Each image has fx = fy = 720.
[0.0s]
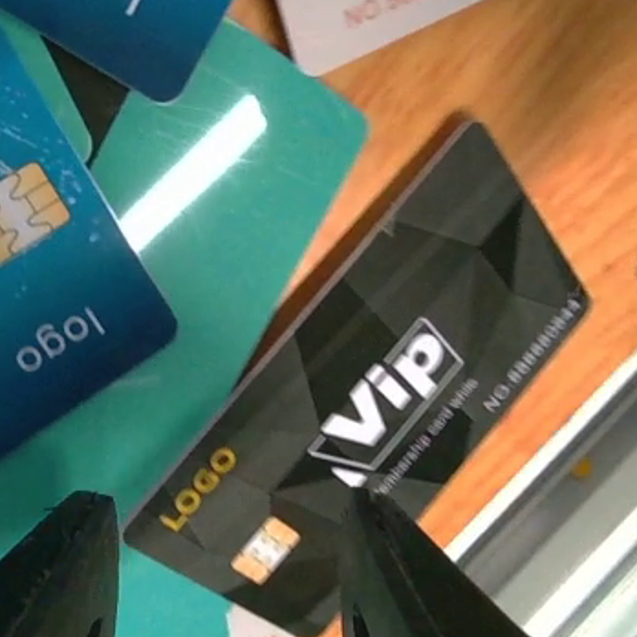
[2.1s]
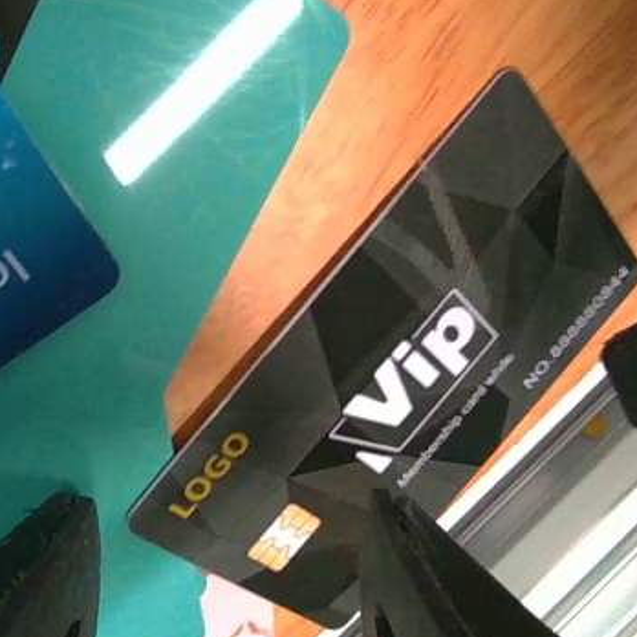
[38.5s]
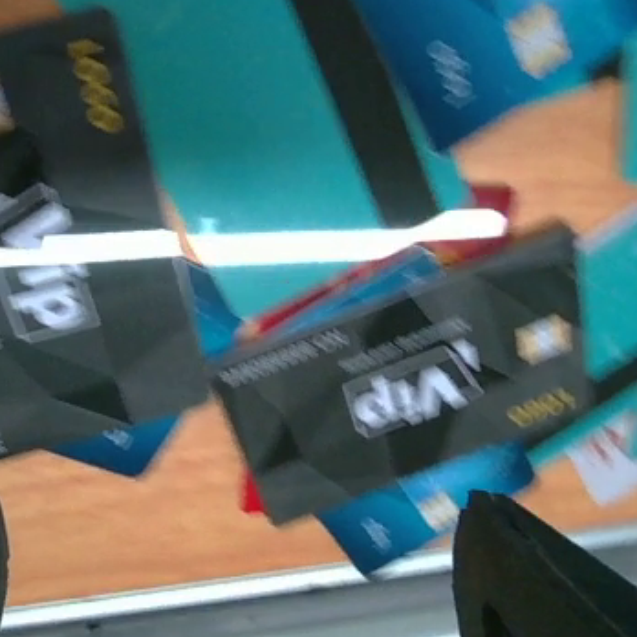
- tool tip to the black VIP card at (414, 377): 8.3 centimeters.
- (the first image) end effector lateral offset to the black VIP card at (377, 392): 2.5 centimeters to the right.
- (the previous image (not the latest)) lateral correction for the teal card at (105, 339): Left.
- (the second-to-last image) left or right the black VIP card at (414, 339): Right.
